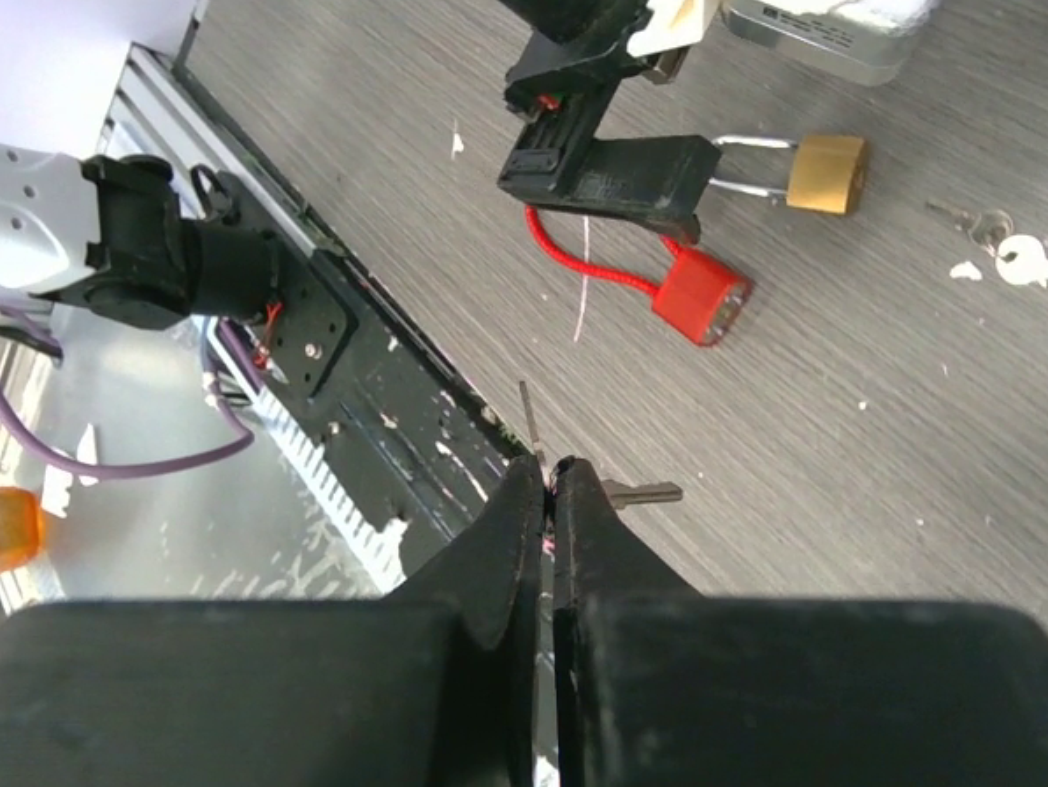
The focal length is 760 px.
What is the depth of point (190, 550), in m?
0.589
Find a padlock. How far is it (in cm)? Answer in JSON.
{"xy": [704, 290], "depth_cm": 32.3}
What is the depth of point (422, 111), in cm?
45.5
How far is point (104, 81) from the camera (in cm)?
67.2
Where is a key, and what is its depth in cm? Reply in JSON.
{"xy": [1024, 267], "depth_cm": 27.0}
